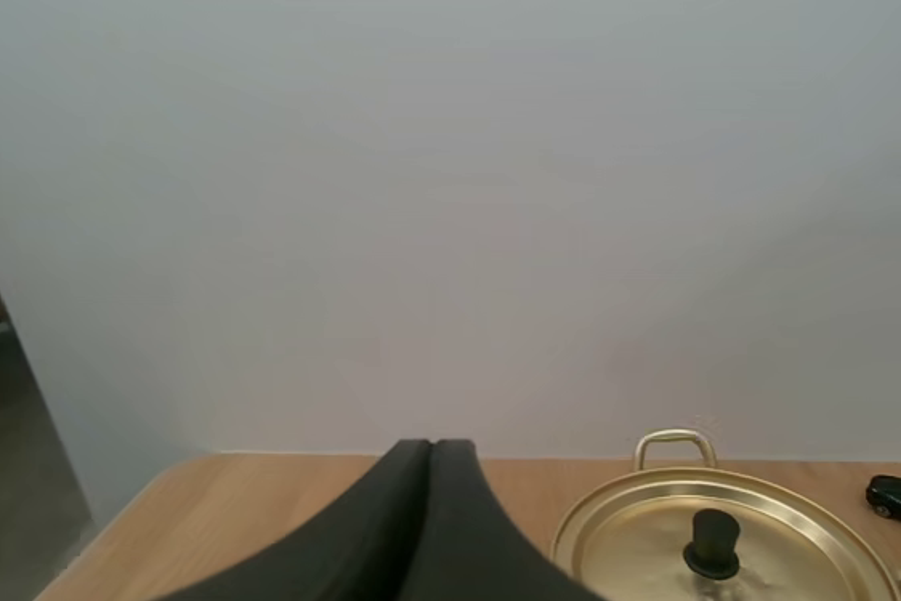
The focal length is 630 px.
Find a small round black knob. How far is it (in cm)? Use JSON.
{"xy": [709, 553], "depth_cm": 31.2}
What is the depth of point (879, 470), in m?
0.508
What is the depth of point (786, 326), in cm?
48.5
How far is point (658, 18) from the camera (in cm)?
41.1
